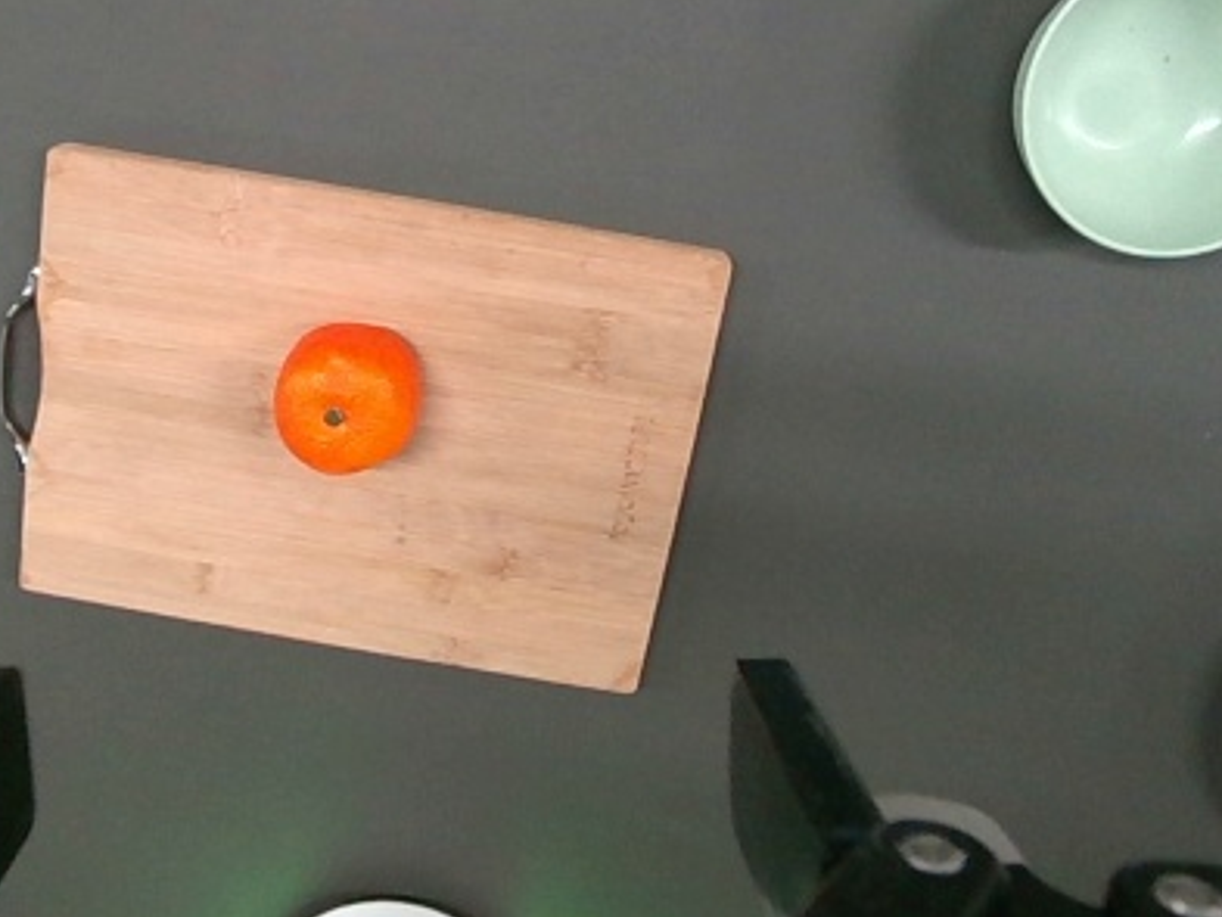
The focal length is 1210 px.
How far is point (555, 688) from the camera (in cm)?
64.6
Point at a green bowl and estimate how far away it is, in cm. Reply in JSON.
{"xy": [1186, 79], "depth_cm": 54.4}
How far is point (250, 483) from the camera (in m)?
0.614
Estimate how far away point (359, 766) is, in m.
0.665
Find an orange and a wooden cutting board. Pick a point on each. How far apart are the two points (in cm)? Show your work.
Orange: at (349, 380), depth ≈ 53.9 cm
Wooden cutting board: at (508, 545), depth ≈ 61.3 cm
Offset in the image plane ≈ 11.6 cm
Depth offset = 61.3 - 53.9 = 7.4 cm
Distance = sqrt(offset in the image plane^2 + depth offset^2) = sqrt(11.6^2 + 7.4^2) = 13.8 cm
